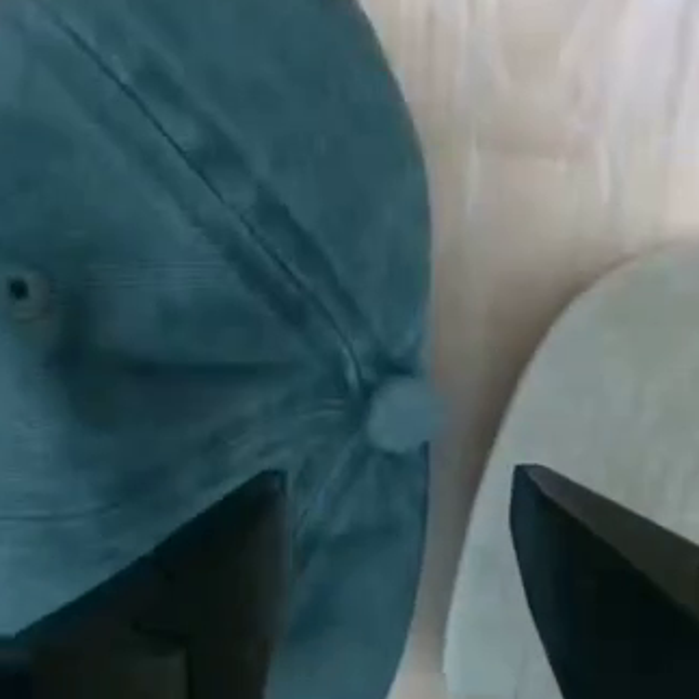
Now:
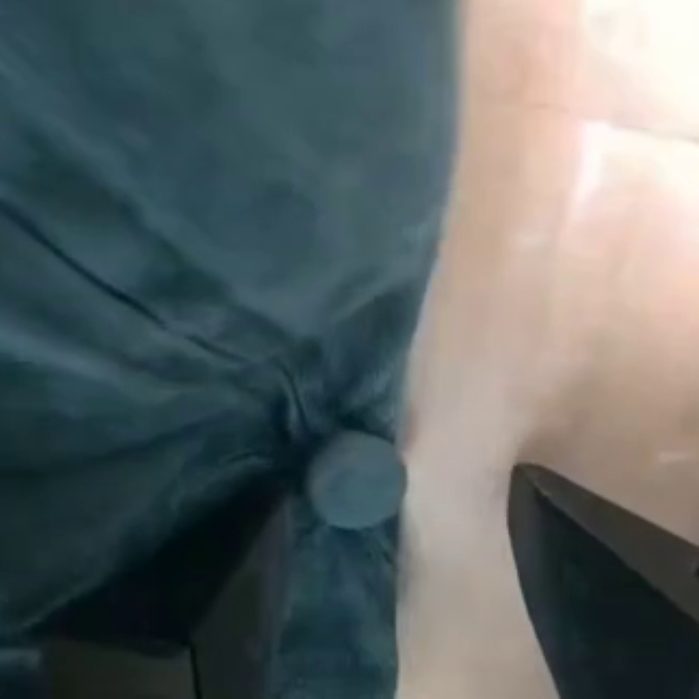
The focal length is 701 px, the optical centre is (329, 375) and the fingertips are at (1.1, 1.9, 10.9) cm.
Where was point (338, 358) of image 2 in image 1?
[379, 320]
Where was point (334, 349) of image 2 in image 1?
[375, 314]
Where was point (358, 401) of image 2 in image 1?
[398, 352]
